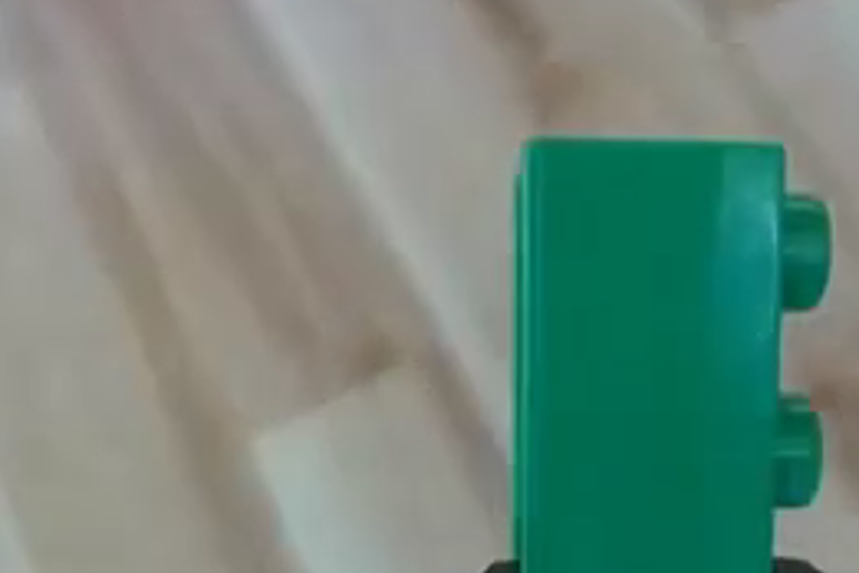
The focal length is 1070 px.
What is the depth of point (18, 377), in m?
0.209
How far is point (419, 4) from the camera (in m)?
0.247
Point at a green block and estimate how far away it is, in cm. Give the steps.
Pixel: (673, 248)
Endpoints: (517, 546), (770, 549)
Span in pixels = sqrt((770 - 517)**2 + (549 - 546)**2) = 253 px
True span ~ 2.0 cm
Depth = focal length * true span / span in pixels = 1070 * 2.0 / 253 = 8.5 cm
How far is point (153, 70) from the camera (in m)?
0.237
